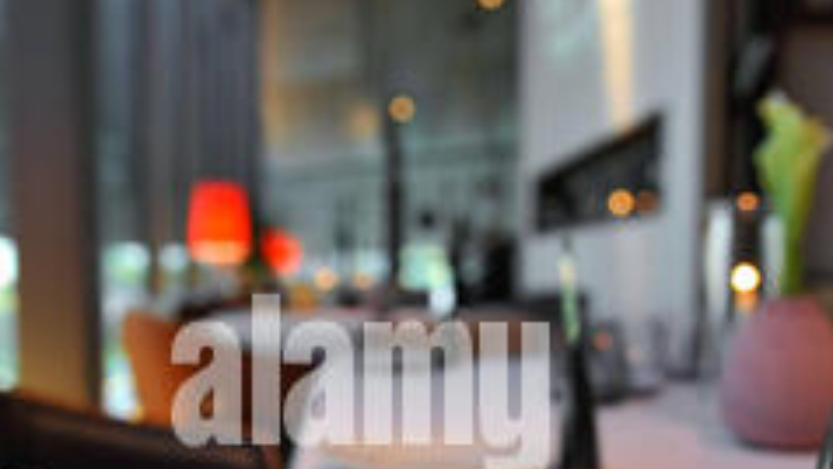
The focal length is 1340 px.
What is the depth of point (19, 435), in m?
1.346
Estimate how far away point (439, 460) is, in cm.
85.3
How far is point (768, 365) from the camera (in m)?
0.994
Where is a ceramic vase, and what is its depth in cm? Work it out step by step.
Position in the image: (785, 376)
Endpoints: (764, 446), (810, 299)
Span in the image = sqrt((810 - 764)^2 + (446 - 299)^2) = 154 px
Real span ≈ 11.5 cm
Distance from the camera = focal length * real span / span in the image = 1340 * 11.5 / 154 = 100.1 cm
